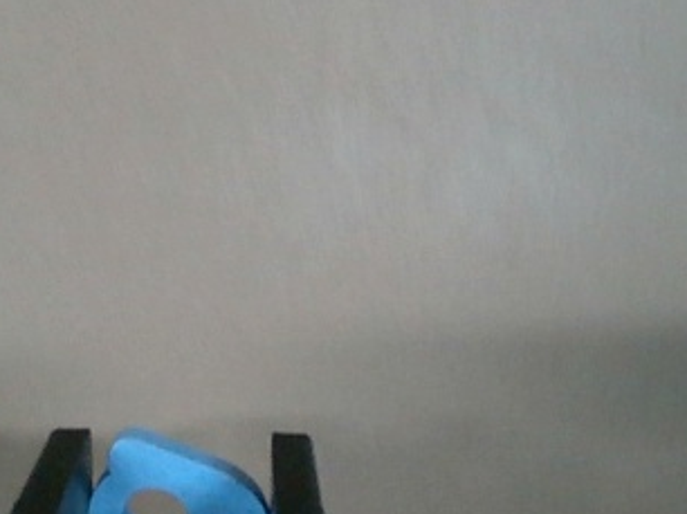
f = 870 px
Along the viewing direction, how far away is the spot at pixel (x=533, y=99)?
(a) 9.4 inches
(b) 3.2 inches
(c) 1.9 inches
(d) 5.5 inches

a

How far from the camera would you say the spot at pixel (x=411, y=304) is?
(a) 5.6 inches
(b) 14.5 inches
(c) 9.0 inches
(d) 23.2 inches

c

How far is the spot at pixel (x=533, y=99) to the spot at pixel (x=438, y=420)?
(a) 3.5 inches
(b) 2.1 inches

a

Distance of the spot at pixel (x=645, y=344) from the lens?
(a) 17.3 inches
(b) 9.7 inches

b

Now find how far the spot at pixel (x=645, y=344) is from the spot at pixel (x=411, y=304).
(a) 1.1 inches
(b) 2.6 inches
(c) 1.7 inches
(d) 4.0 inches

b

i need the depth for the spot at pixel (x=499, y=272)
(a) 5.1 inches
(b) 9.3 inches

b

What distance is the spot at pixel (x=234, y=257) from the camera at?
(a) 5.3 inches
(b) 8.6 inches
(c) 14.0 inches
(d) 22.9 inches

b

